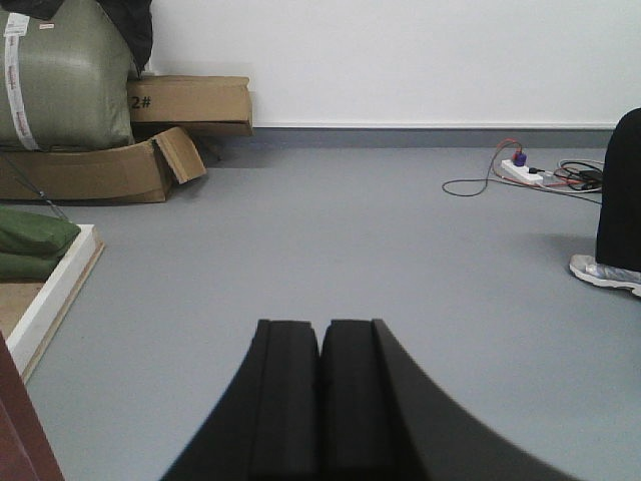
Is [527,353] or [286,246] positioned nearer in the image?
[527,353]

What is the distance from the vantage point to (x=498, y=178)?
2239 mm

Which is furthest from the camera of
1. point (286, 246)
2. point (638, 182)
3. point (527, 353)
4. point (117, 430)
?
point (286, 246)

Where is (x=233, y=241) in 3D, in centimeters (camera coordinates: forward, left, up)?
(178.6, 31.0, -6.5)

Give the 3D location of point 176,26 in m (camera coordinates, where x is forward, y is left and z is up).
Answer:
(2.176, 0.624, 0.858)

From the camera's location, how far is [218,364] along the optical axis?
129.1 cm

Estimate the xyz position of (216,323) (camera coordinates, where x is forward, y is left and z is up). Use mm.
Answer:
(1421, 295, -287)

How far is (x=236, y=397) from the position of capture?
9.7cm

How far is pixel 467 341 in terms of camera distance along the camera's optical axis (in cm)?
137.7

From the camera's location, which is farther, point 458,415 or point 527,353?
point 527,353

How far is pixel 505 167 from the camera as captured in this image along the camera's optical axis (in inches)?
90.34

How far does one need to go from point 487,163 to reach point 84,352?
1871 millimetres

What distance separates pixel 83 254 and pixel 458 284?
120.7 centimetres

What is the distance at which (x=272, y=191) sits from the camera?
2103 millimetres

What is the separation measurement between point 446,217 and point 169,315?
109.7cm

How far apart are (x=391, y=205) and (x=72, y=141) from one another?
1222 mm

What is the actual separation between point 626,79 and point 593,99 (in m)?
0.16

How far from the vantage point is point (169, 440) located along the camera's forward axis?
1.10m

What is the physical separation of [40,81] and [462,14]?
1.70 m

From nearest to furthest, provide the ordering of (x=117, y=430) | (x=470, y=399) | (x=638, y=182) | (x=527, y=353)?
1. (x=117, y=430)
2. (x=470, y=399)
3. (x=527, y=353)
4. (x=638, y=182)

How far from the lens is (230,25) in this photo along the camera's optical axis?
217.7cm

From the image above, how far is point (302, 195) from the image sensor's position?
2.07m

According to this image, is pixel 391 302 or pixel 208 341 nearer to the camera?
pixel 208 341
